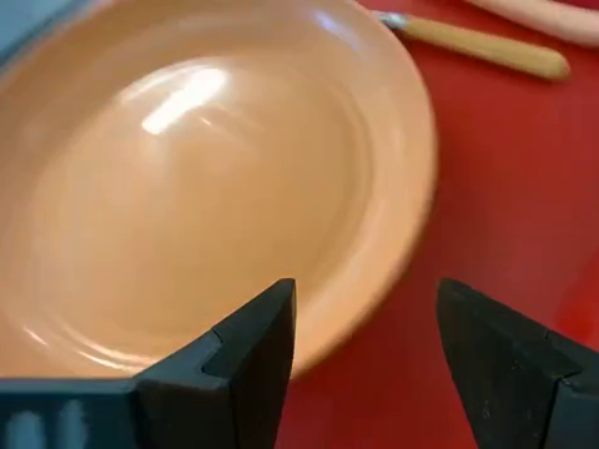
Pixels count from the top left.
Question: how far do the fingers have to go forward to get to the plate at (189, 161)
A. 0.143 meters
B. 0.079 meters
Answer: A

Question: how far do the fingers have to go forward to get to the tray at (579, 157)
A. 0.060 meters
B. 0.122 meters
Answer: B

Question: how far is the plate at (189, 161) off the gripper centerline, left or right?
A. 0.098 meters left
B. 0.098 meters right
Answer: A

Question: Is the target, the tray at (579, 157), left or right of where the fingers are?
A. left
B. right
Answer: B

